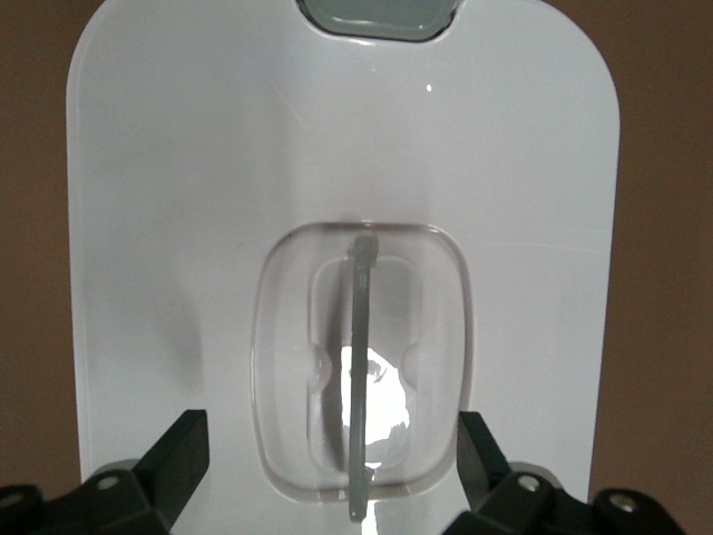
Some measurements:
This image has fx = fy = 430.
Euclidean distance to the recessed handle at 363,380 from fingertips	0.029 m.
